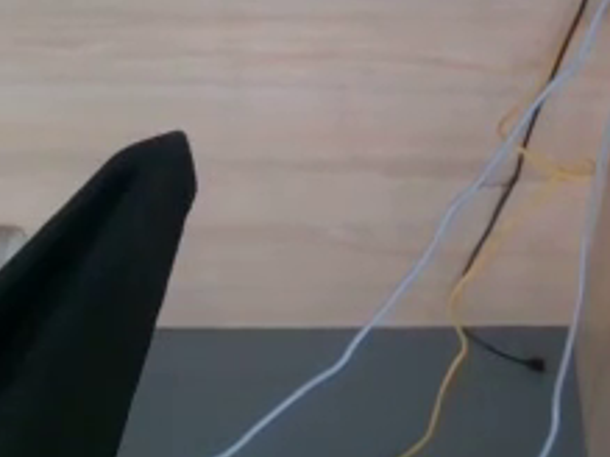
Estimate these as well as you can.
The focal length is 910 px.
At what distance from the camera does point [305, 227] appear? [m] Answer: Relative to the camera, point [305, 227] sits at a depth of 1.158 meters.
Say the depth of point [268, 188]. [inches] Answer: In camera coordinates, point [268, 188] has a depth of 43.8 inches.
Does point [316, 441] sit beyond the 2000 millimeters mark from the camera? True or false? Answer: false
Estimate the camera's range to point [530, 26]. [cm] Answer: The z-distance from the camera to point [530, 26] is 89.0 centimeters.
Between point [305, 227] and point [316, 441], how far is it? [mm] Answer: The distance from point [316, 441] to point [305, 227] is 274 millimeters.
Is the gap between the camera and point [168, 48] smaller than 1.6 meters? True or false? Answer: true
